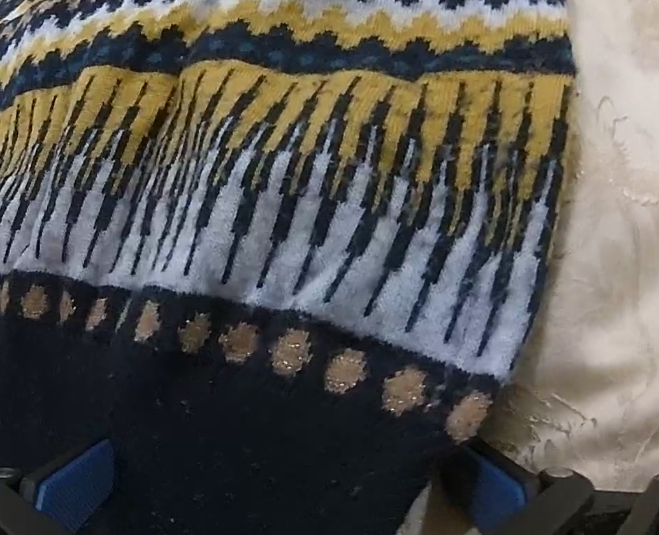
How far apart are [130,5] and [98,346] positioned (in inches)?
5.86

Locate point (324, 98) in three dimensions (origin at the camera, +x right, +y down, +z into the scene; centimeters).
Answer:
(-0.1, -5.3, 15.9)

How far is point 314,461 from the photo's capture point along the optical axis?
0.419 feet

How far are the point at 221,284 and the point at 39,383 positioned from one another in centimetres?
8.0

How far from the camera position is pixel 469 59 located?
0.158m

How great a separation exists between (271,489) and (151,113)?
13.2cm

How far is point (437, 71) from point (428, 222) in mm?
55

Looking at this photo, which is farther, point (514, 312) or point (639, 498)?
point (514, 312)

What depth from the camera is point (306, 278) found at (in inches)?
5.49

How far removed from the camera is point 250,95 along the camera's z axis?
0.165m

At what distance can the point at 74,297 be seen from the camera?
0.161m

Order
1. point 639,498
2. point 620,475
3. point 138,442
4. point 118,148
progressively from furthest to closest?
1. point 118,148
2. point 138,442
3. point 620,475
4. point 639,498

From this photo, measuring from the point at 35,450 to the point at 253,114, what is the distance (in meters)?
0.137

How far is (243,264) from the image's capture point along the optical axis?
14.4cm

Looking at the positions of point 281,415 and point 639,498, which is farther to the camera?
point 281,415

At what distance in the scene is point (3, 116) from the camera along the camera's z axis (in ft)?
0.677

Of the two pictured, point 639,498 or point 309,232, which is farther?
point 309,232

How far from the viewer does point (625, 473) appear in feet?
0.369

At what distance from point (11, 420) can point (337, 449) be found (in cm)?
12.3

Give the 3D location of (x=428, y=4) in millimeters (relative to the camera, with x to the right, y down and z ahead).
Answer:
(38, -96, 172)

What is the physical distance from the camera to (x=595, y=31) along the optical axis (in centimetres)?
16.2

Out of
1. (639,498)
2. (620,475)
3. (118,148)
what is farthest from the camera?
(118,148)

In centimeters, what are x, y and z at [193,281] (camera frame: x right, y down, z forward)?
(-3.9, 0.4, 14.6)
